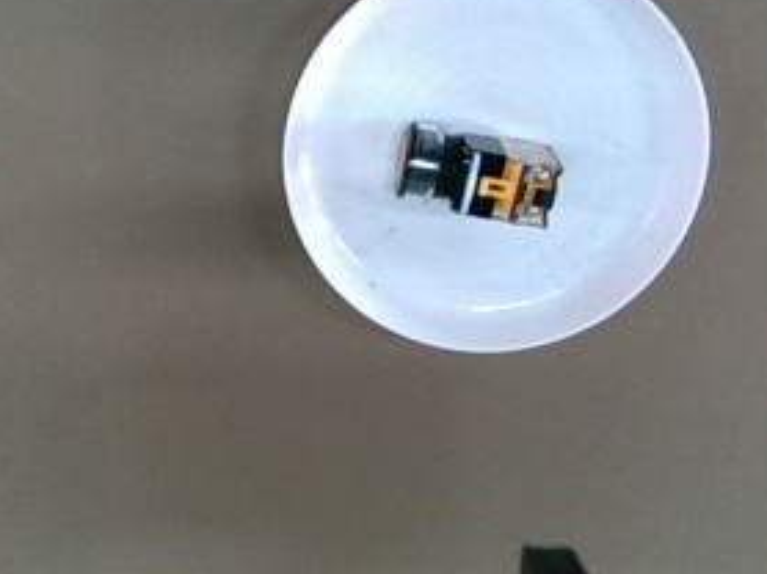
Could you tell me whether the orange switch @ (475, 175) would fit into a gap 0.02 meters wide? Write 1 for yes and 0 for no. 0
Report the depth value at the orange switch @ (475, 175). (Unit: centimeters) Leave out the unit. 44.9
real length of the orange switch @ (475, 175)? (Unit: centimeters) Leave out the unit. 6.6
